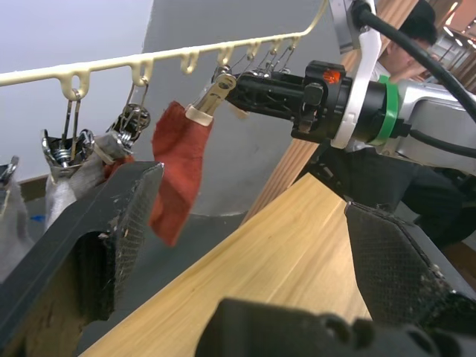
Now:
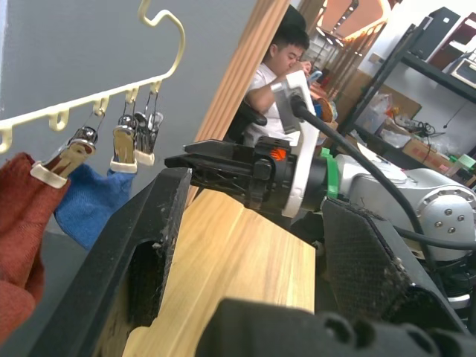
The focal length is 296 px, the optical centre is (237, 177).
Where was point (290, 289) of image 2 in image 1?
hidden
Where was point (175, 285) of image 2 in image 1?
[268, 257]
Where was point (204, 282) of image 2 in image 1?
[296, 261]
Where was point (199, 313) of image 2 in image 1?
[289, 288]
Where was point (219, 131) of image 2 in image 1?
hidden
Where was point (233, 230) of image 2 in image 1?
[328, 220]
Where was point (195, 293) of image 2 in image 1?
[286, 268]
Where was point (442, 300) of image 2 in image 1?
on the gripper
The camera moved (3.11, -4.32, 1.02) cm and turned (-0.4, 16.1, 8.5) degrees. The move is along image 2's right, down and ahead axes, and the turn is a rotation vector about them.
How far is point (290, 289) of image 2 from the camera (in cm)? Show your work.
Same point in image 1: hidden, so can't triangulate
Depth by eye ~ 51.2 cm
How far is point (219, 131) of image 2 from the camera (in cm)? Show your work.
Same point in image 1: hidden, so can't triangulate
Depth by eye ~ 56.8 cm
